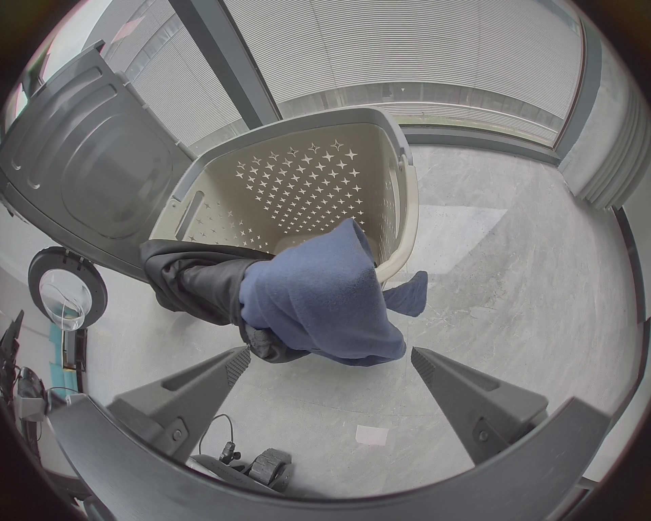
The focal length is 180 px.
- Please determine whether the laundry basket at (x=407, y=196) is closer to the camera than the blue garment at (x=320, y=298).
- No
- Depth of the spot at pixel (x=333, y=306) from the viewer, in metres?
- Around 0.10 m.
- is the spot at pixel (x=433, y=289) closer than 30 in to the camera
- Yes
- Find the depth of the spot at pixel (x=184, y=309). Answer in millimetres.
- I'd estimate 212 mm.
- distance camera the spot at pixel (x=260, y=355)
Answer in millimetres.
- Somewhere near 158 mm.
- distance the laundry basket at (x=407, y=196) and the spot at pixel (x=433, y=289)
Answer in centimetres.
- 37 cm
